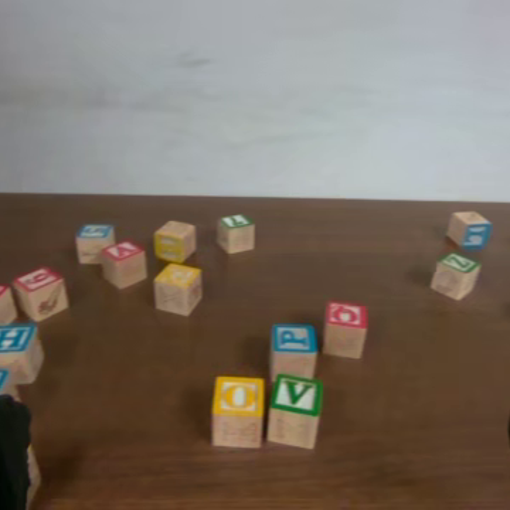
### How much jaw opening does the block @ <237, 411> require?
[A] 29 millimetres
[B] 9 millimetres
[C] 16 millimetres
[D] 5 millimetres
A

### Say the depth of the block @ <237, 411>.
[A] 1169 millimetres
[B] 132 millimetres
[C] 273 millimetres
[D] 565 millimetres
C

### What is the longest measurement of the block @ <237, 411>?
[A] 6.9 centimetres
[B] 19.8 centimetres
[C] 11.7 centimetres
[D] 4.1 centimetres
D

